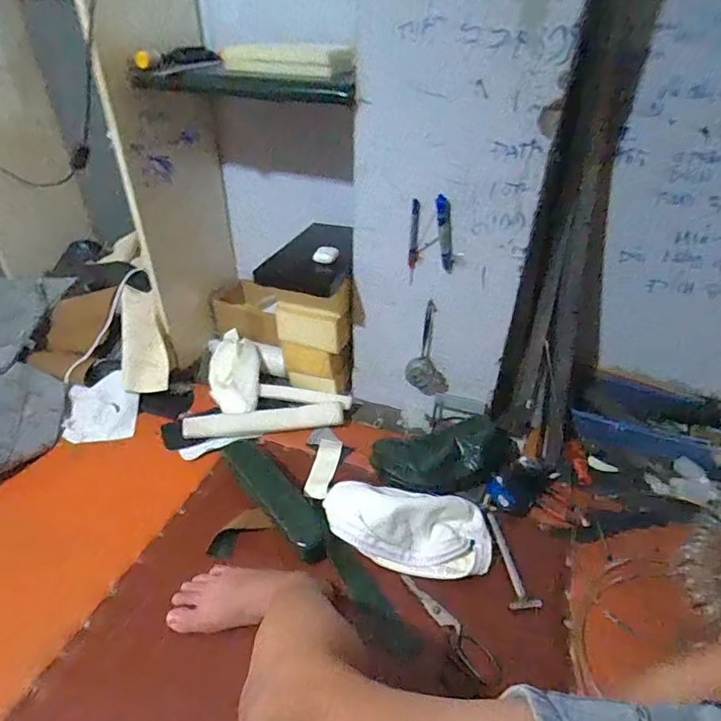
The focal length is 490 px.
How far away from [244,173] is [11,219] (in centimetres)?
60.2

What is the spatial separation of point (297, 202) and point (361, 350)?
0.415m

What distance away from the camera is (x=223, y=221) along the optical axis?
1.261 meters

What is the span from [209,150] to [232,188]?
0.105 meters

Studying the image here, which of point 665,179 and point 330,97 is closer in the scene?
point 330,97

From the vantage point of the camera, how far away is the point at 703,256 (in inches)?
39.87

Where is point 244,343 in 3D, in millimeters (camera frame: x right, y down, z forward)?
(-272, -40, 1153)

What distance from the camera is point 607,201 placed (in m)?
1.037

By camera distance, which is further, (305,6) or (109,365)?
(109,365)

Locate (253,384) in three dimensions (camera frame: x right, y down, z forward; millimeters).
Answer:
(-237, 54, 1086)

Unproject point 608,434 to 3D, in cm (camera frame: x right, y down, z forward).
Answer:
(53.4, 16.0, 105.4)

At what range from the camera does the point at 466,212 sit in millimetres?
850

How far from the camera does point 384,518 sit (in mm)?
801

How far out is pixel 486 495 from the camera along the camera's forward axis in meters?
0.912

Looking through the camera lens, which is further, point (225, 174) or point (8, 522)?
point (225, 174)

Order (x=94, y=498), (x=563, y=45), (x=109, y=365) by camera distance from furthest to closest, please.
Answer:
(x=109, y=365) > (x=94, y=498) > (x=563, y=45)

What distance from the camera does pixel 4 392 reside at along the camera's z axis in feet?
3.302

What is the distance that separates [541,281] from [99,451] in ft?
3.213

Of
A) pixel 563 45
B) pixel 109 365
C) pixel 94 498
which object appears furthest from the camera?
pixel 109 365

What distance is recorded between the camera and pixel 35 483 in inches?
35.93

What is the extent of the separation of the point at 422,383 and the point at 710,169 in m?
0.704

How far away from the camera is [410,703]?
1.250 ft

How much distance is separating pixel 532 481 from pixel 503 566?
0.668ft
